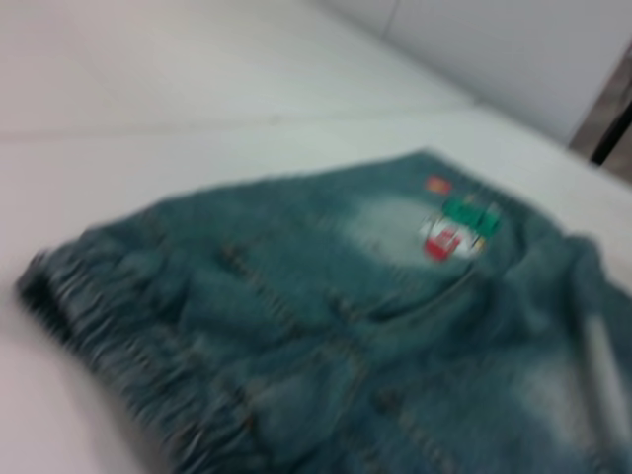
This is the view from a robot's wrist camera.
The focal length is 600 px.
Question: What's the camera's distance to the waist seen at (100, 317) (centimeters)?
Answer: That's 30.8 cm.

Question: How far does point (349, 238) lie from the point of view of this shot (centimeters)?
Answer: Its depth is about 48.3 cm.

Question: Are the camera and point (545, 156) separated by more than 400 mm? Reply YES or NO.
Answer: YES.

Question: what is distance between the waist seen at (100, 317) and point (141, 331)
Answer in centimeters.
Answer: It comes to 2.2 cm.

